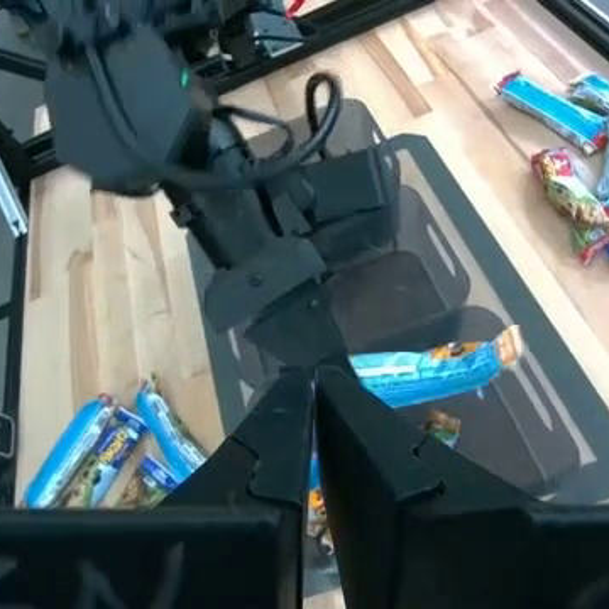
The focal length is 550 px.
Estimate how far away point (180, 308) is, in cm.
59.1
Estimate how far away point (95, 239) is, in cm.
69.8
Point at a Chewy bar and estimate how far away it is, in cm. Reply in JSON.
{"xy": [570, 120], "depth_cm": 54.4}
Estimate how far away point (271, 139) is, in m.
0.575
